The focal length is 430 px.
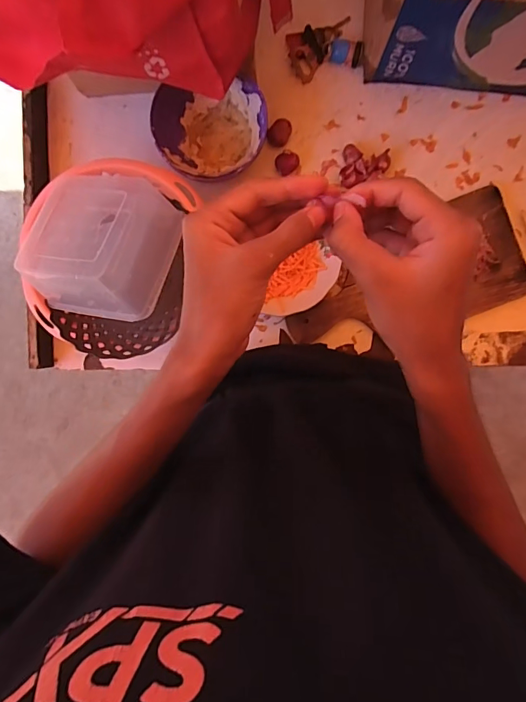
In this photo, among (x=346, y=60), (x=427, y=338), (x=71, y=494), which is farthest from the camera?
(x=346, y=60)

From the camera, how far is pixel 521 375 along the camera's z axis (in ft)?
4.389

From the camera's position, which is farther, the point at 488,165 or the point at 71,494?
the point at 488,165

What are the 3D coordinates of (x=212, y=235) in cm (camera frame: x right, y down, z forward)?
(-3.0, -6.9, 25.9)

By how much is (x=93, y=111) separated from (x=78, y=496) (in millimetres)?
570

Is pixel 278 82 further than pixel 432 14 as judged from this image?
Yes

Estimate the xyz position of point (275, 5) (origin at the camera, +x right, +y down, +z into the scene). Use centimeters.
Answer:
(1.5, -39.6, 49.6)

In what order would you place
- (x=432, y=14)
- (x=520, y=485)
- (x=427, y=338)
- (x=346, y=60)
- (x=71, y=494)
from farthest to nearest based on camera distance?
(x=520, y=485)
(x=346, y=60)
(x=432, y=14)
(x=71, y=494)
(x=427, y=338)

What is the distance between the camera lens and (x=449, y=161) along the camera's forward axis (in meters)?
0.632

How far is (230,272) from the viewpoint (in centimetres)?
25.2

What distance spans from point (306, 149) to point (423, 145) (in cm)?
17.1

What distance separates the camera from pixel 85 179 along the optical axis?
560mm

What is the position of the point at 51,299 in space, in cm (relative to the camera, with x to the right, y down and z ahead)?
(-27.7, -6.8, 56.6)

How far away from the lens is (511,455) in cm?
136.3

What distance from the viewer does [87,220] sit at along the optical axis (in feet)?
1.855

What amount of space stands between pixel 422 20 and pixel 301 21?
19.5 centimetres

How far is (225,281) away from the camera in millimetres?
252

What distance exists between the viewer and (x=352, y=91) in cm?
63.1

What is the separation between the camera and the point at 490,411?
135.9cm

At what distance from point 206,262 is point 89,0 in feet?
0.984

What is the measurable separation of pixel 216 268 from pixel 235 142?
447mm

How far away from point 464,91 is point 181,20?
41.8cm

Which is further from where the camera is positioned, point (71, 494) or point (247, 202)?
point (71, 494)
